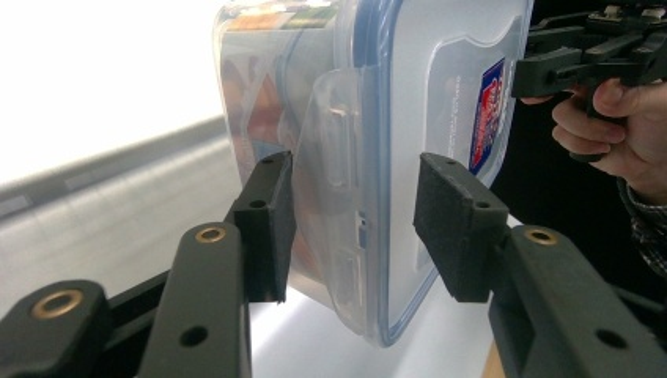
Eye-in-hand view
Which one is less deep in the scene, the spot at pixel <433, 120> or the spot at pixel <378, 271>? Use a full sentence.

For the spot at pixel <433, 120> versus the spot at pixel <378, 271>, closer to the camera is the spot at pixel <378, 271>.

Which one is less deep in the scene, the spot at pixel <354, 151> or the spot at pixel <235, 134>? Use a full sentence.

For the spot at pixel <354, 151> versus the spot at pixel <235, 134>, closer to the camera is the spot at pixel <354, 151>.

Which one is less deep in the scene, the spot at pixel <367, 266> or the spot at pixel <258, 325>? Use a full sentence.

For the spot at pixel <367, 266> versus the spot at pixel <258, 325>, closer to the camera is the spot at pixel <367, 266>.

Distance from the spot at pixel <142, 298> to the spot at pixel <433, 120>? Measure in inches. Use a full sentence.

distance from the spot at pixel <433, 120> to the spot at pixel <142, 298> is roughly 4.8 inches

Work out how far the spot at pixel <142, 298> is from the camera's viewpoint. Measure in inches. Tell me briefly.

The spot at pixel <142, 298> sits 2.9 inches from the camera.

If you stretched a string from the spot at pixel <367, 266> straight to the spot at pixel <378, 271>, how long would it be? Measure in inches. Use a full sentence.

The distance separating the spot at pixel <367, 266> and the spot at pixel <378, 271> is roughly 0.2 inches.

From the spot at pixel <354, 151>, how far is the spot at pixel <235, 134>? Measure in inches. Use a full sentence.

The direct distance between the spot at pixel <354, 151> and the spot at pixel <235, 134> works out to 3.0 inches.

